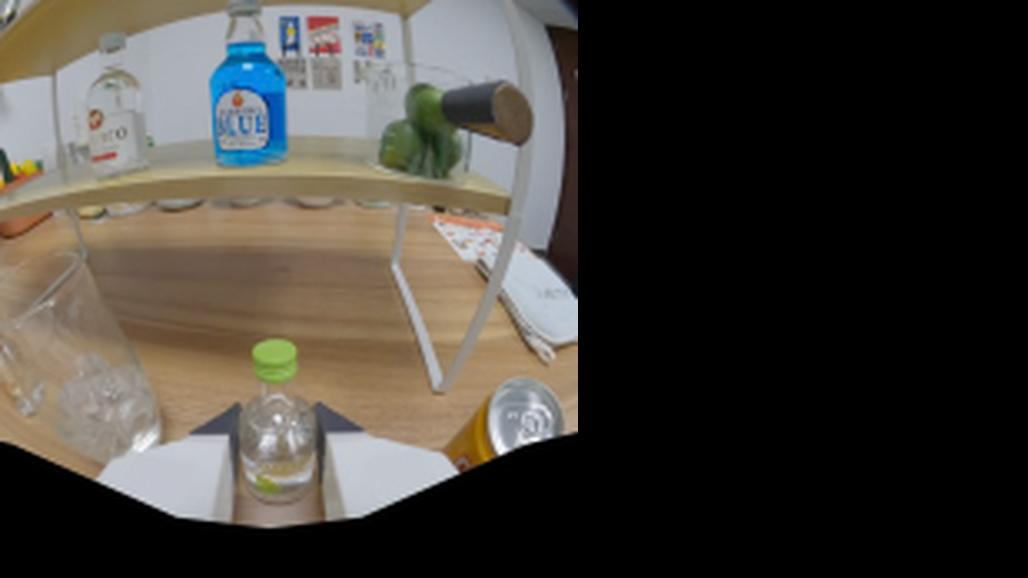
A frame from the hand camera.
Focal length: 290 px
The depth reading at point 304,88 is 1.503m.
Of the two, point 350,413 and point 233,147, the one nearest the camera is point 233,147.
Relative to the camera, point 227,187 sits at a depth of 0.123m.
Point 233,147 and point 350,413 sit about 0.187m from each other.
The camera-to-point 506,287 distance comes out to 0.284m.
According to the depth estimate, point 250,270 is 0.357m from the camera.
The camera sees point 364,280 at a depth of 0.339m.
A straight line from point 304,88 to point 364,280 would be 1.703m long.
